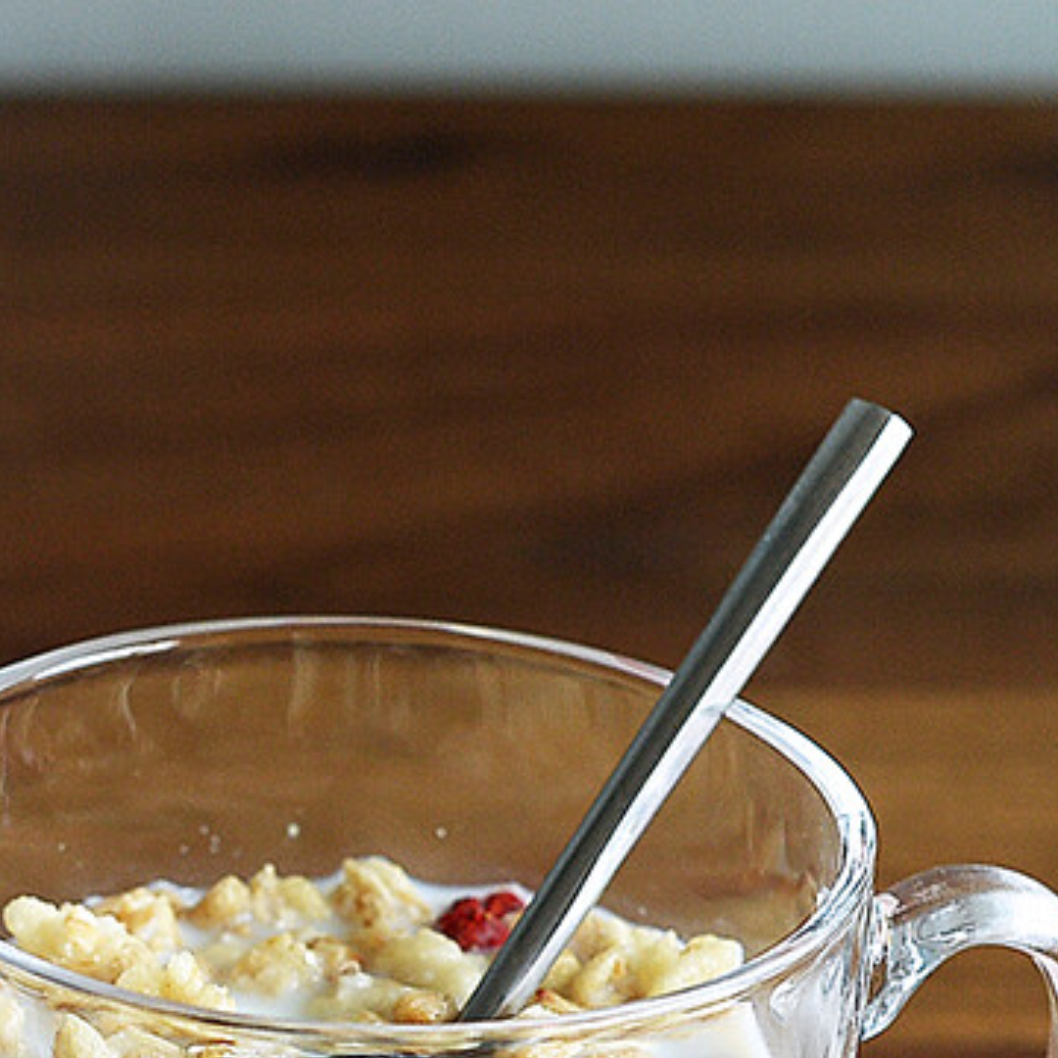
the cup rim at x=351, y=1035 range from camera:
51.9 cm
viewer distance to the metal spoon at x=695, y=697:
56.9 cm
the surface at x=706, y=853 depth from viewpoint:
61.4 cm
Distance (the cup rim at x=351, y=1035, the metal spoon at x=695, y=697):
7.7 cm
the surface at x=242, y=792 distance to camera:
63.9 cm
3D distance between the surface at x=706, y=853 and the surface at x=242, y=792:
6.4 cm
